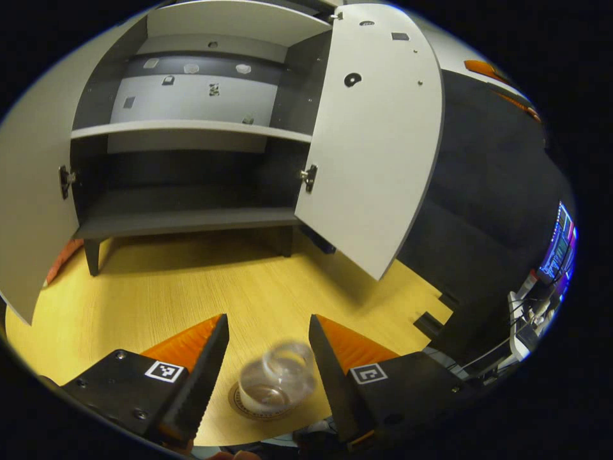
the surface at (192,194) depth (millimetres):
416
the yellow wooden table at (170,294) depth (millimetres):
269
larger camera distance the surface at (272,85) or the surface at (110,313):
surface at (272,85)
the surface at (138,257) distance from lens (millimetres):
314
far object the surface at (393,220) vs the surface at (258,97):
surface at (258,97)
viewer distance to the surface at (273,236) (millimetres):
528
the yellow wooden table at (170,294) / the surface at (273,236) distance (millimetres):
310
